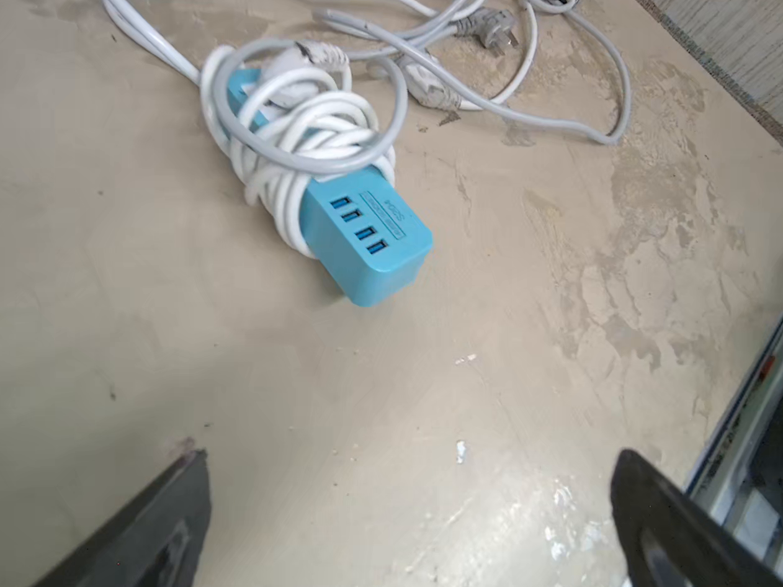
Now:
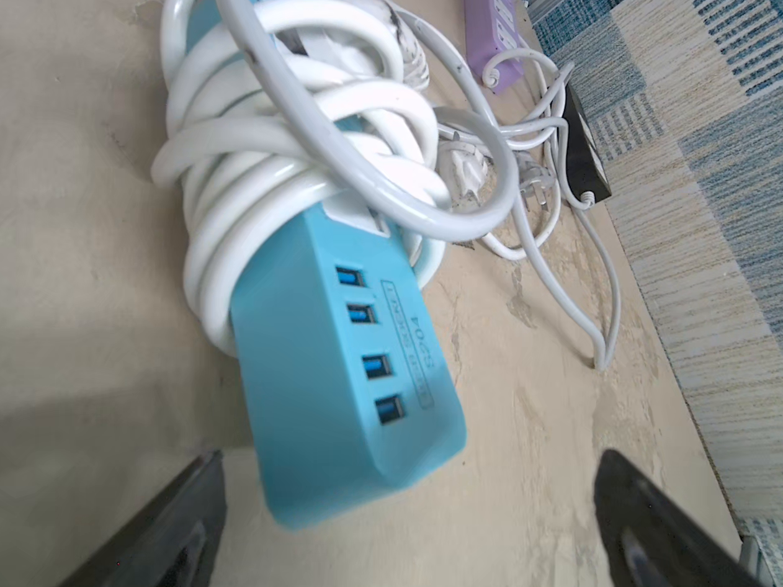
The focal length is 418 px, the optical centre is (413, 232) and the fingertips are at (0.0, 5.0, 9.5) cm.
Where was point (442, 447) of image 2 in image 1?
[418, 249]
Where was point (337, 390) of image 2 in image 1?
[349, 251]
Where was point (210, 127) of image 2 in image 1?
[256, 176]
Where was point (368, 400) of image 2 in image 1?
[363, 248]
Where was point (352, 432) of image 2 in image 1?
[358, 260]
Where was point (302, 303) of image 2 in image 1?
[322, 224]
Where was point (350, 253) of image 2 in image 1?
[336, 192]
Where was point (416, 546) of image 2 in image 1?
[465, 304]
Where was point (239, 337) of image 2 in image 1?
[309, 249]
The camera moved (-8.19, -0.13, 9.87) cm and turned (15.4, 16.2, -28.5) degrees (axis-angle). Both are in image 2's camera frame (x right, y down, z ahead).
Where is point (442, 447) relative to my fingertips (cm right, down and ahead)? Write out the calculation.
In image 1: (418, 249)
Lens distortion: small
Without the rotation = (418, 249) rotated by (-15.4, -16.2, 28.5) degrees = (260, 334)
Disparity in x = 260 − 442 = -182 px
Pixels from centre = 260 − 413 = -153 px
Depth = (focal length × move right − pixels from centre × move ahead) / disparity = (418 × (-8.19) − (-153) × 9.87) / (-182) = (-3423.42 − (-1510.11)) / (-182) = -1913.31 / (-182) = 10.5 cm
Right of the camera ≈ 0.7 cm
Down from the camera ≈ 5.1 cm
From the fingertips = (right, down, depth) − fingertips = (0.7, 5.1, 10.5) − (0.0, 5.0, 9.5) = (0.7, 0.1, 1.0) cm
Between the fingers? maybe
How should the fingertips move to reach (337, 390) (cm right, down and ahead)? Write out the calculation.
In image 1: (349, 251)
Lens distortion: small
Without the rotation = (349, 251) rotated by (-15.4, -16.2, 28.5) degrees = (187, 301)
Disparity in x = 187 − 337 = -150 px
Pixels from centre = 187 − 413 = -226 px
Depth = (focal length × move right − pixels from centre × move ahead) / disparity = (418 × (-8.19) − (-226) × 9.87) / (-150) = (-3423.42 − (-2230.62)) / (-150) = -1192.8 / (-150) = 8.0 cm
Right of the camera ≈ -1.4 cm
Down from the camera ≈ 2.8 cm
From the fingertips = (right, down, depth) − fingertips = (-1.4, 2.8, 8.0) − (0.0, 5.0, 9.5) = (-1.4, -2.2, -1.5) cm
Between the fingers? no
